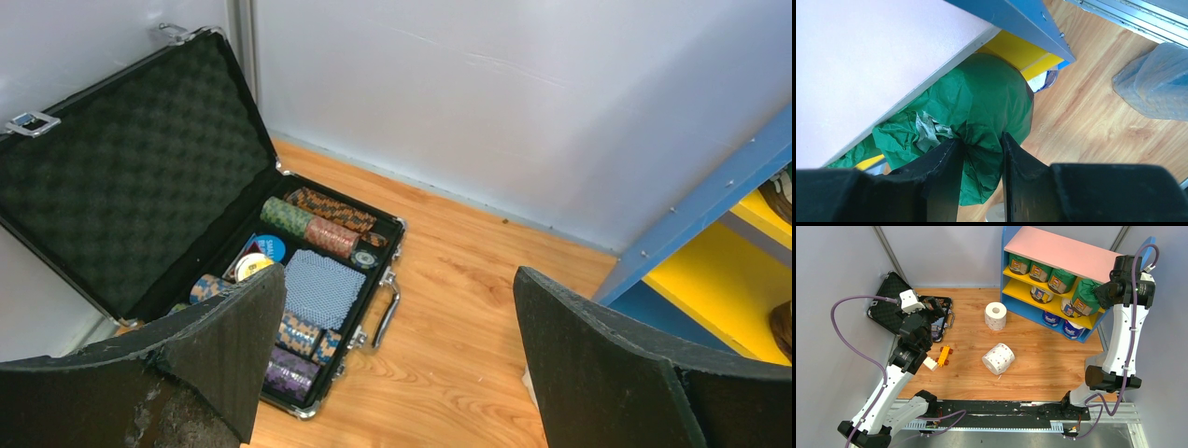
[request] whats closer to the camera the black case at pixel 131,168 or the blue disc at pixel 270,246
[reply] black case
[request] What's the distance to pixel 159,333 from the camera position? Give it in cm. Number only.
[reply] 8
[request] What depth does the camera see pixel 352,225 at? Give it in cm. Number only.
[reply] 57
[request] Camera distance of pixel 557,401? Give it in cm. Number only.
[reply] 11
